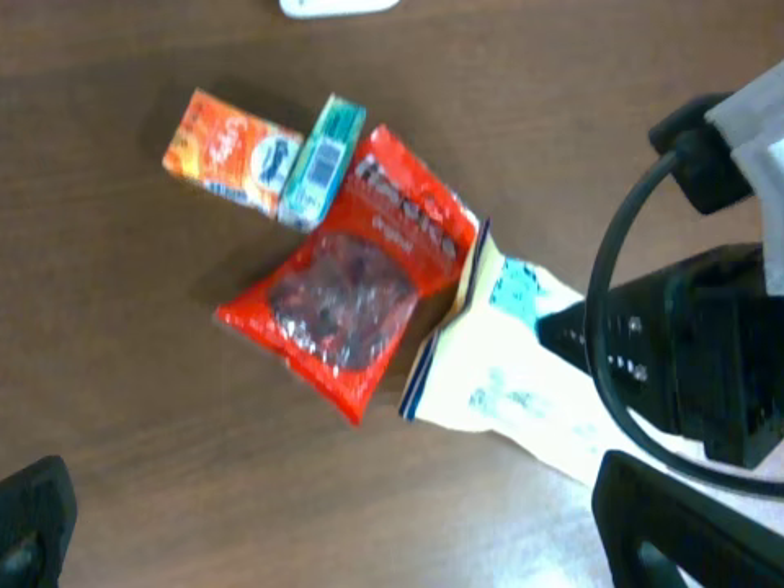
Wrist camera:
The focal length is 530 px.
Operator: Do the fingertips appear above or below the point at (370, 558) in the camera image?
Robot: In the camera image, the fingertips are above the point at (370, 558).
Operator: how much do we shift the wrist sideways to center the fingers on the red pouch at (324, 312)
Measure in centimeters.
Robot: Roughly 0.8 cm to the left for the red pouch at (324, 312).
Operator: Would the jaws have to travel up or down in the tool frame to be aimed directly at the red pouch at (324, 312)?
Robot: In the gripper frame, the vertical direction toward the red pouch at (324, 312) is down.
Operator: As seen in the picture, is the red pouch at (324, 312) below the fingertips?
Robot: No.
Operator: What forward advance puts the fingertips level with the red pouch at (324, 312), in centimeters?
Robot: Roughly 21.8 cm.
